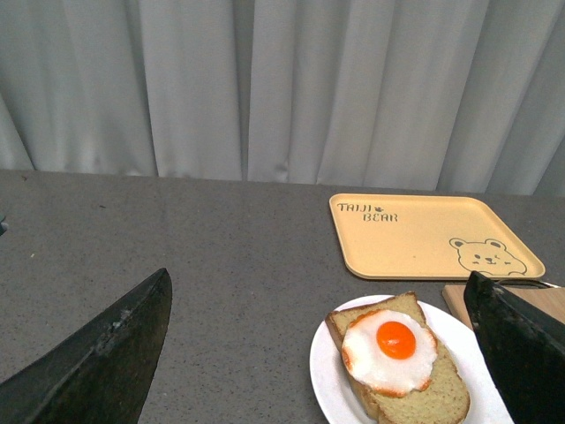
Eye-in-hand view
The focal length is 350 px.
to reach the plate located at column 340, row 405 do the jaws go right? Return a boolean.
True
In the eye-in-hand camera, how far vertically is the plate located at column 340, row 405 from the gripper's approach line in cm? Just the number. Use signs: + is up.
-24.6
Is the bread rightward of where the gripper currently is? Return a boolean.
True
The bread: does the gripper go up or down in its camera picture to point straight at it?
down
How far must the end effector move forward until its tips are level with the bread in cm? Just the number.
11.6
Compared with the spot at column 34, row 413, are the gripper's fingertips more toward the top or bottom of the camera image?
Top
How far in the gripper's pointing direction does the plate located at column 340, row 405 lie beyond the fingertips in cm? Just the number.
11.7
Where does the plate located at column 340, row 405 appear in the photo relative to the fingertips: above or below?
Below
